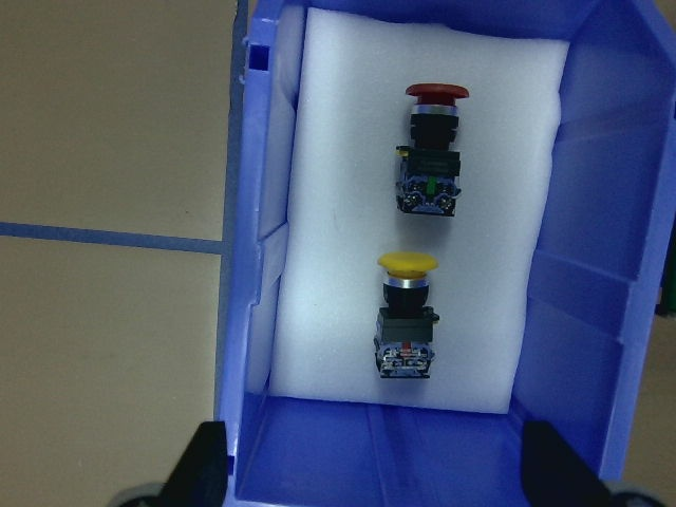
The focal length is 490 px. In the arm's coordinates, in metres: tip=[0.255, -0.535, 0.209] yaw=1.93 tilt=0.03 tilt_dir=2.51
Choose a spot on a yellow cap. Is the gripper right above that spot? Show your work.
Yellow cap: at (402, 264)
Spot straight below the gripper: (354, 313)
Gap right in the image ≈ 0.028 m
Gap up in the image ≈ 0.038 m
Image right, in the arm's axes = (cos(yaw), sin(yaw)) = (cos(1.93), sin(1.93)) = (-0.352, 0.936)
Image up, in the arm's axes = (-sin(yaw), cos(yaw)) = (-0.936, -0.352)
Move = gap right × image right + gap up × image up = 0.028 × (-0.352, 0.936) + 0.038 × (-0.936, -0.352) = (-0.045, 0.013) m
Target = tip + move = (0.255, -0.535) + (-0.045, 0.013) = (0.210, -0.522) m
Distance to move = √((-0.045)² + 0.013²) = 0.047 m
Lined up (within 0.02 m)? 0.047 ≥ 0.02, so no
